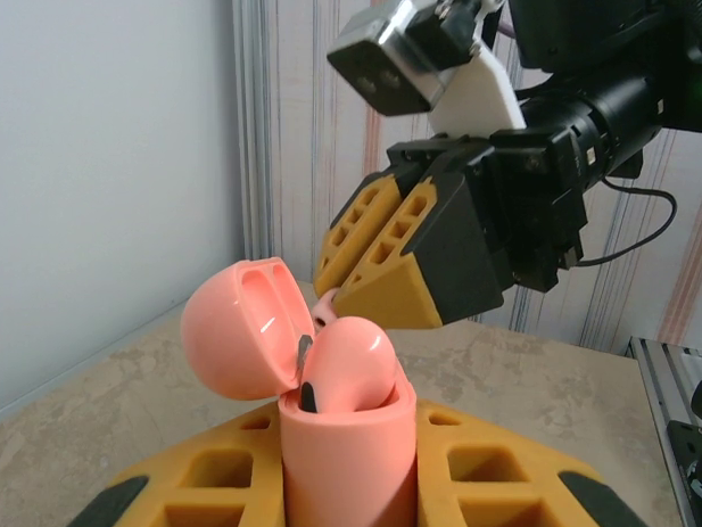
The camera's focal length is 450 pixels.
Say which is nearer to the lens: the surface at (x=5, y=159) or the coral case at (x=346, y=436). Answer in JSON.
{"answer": "coral case at (x=346, y=436)"}

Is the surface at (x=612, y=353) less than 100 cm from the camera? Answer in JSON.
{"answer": true}

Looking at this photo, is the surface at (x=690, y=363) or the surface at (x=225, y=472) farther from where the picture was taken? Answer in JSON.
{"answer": "surface at (x=690, y=363)"}

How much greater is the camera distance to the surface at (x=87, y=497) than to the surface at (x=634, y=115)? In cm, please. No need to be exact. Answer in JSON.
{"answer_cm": 20}

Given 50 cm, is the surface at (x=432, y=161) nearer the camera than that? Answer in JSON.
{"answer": true}

